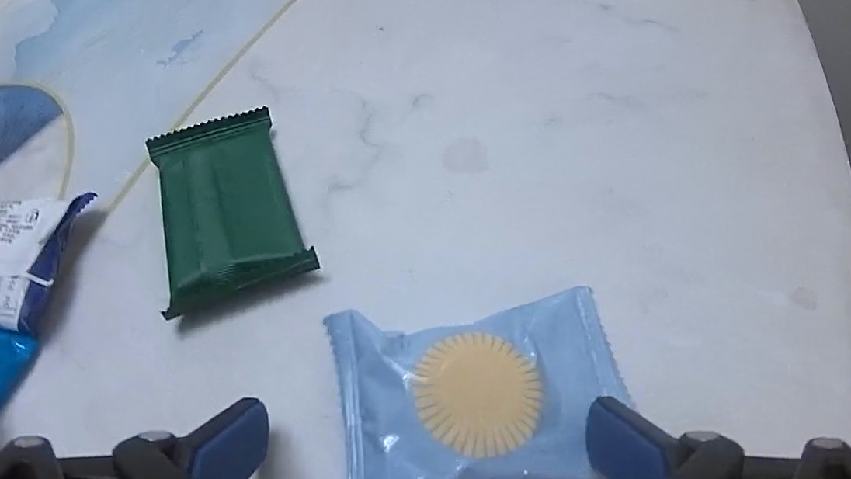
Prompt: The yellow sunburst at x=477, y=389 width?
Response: 34 mm

